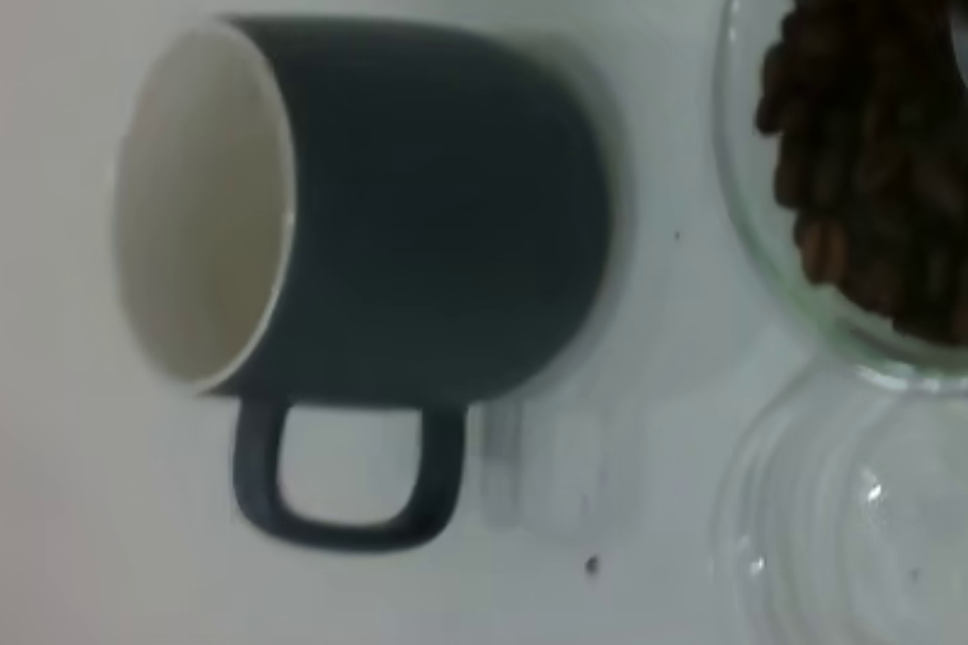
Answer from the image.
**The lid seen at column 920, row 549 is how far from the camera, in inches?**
The lid seen at column 920, row 549 sits about 11.8 in away.

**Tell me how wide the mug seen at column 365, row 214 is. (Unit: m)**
It measures about 0.110 m.

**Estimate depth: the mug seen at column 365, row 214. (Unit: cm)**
I'd say 30.6 cm.

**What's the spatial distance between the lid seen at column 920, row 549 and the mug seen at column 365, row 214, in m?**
Around 0.133 m, point to point.

